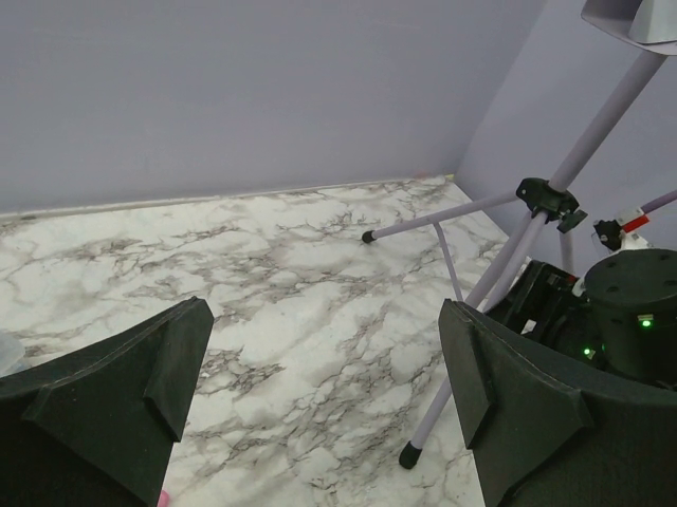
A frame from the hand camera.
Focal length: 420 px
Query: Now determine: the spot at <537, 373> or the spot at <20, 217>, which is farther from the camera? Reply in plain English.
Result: Farther: the spot at <20, 217>
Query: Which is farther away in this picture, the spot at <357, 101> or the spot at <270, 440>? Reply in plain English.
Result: The spot at <357, 101> lies farther out.
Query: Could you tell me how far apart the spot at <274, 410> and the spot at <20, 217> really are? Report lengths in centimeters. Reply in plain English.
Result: It comes to 43.8 cm.
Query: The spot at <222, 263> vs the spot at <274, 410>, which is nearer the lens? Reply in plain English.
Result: The spot at <274, 410> is in front.
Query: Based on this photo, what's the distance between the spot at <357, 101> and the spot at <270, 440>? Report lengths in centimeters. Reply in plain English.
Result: Around 54.3 cm.
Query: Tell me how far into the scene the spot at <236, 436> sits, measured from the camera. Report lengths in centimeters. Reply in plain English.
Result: The depth is 43.0 cm.
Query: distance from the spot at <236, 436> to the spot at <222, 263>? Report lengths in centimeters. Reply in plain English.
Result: 25.0 cm or so.
